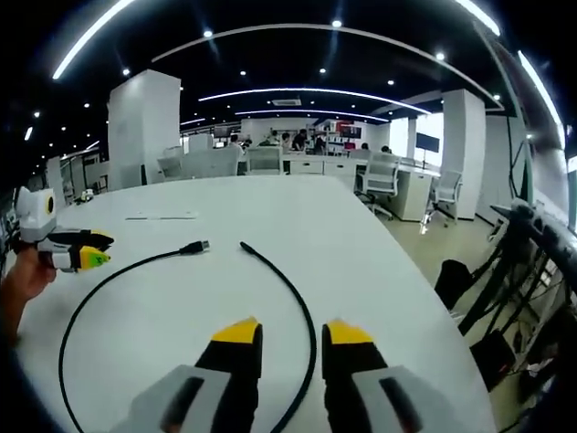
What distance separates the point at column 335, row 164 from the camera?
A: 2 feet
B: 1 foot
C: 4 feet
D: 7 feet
D: 7 feet
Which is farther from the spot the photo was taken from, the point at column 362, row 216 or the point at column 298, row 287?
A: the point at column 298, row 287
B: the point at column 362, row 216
B: the point at column 362, row 216
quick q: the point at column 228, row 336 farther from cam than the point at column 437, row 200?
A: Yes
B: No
B: No
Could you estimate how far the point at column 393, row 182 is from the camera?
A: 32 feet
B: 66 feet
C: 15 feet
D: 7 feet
D: 7 feet
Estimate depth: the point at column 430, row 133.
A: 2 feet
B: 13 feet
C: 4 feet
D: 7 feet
B: 13 feet
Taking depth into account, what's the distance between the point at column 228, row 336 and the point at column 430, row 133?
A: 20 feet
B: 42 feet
A: 20 feet
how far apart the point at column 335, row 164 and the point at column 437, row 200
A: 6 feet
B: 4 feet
A: 6 feet
